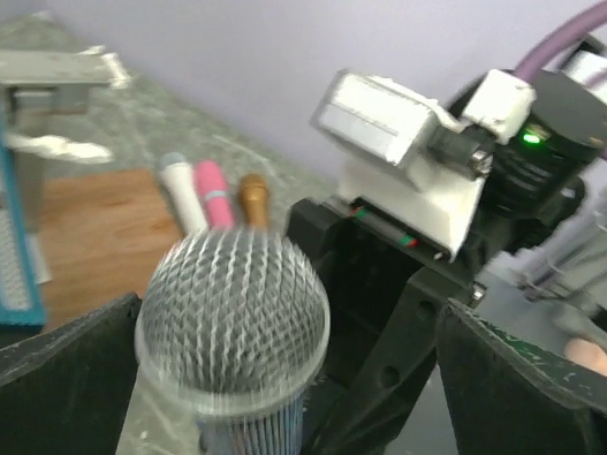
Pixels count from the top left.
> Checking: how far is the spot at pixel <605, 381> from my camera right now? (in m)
The camera is 0.084 m from the spot at pixel <605, 381>.
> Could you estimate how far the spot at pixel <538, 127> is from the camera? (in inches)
About 8.2 in.
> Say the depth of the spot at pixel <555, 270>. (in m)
Looks like 0.817 m.
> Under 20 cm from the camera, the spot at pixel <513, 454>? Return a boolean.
true
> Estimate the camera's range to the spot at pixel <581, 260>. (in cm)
It's roughly 79.2 cm from the lens.
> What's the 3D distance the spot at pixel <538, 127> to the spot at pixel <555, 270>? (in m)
Approximately 0.699 m.
